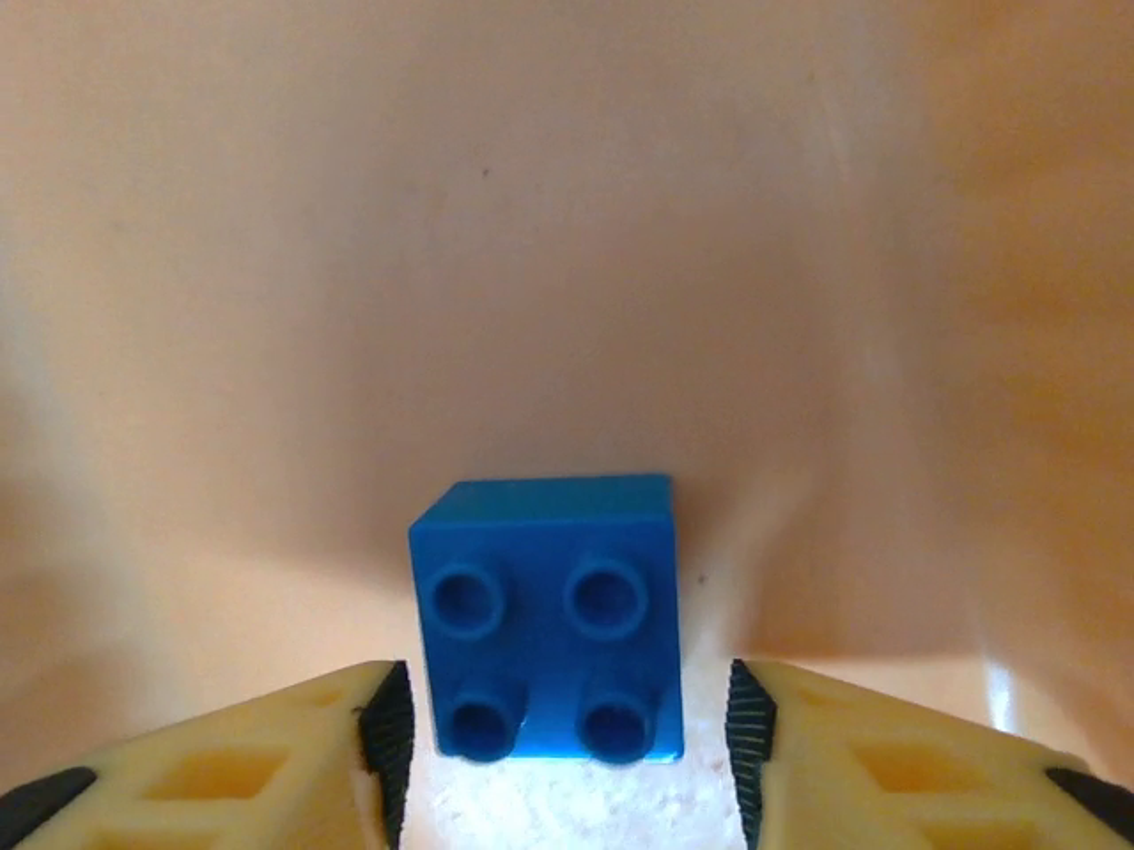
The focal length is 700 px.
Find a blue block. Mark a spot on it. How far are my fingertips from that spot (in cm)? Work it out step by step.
Where the fingertips would meet: pixel (572, 695), depth: about 9.3 cm
Blue block: pixel (544, 576), depth: about 8.3 cm
Forward = object depth - fingertip depth = 8.3 - 9.3 = -1.0 cm
Right of the fingertips: about -0.3 cm
Down from the fingertips: about -1.8 cm
Distance = sqrt(forward^2 + right^2 + down^2) = sqrt((-1.0)^2 + (-0.3)^2 + (-1.8)^2) = 2.1 cm
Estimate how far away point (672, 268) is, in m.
0.09
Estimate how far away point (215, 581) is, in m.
0.11
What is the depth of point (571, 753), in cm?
8.5
